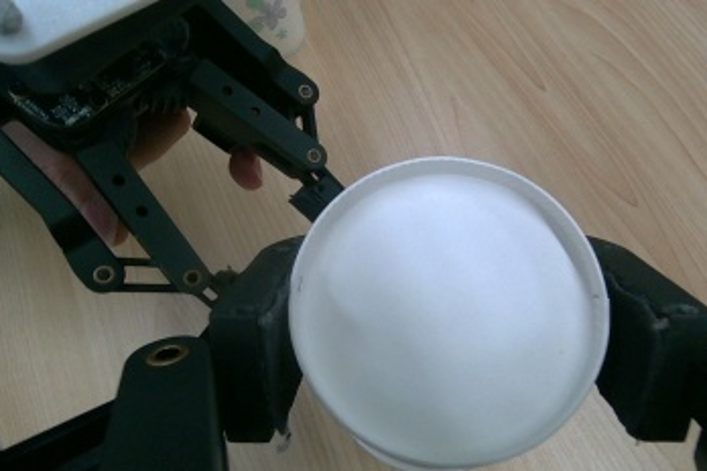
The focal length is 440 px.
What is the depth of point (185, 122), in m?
0.175
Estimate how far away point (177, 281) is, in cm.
13.2
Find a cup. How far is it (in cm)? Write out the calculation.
Location: (450, 295)
Endpoints: (335, 200), (561, 425)
Apparent span = sqrt((561 - 335)^2 + (425 - 200)^2) = 319 px
Physical span: about 5.4 cm
Distance from the camera = focal length * physical span / apparent span = 440 * 5.4 / 319 = 7.4 cm
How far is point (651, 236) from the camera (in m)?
0.263
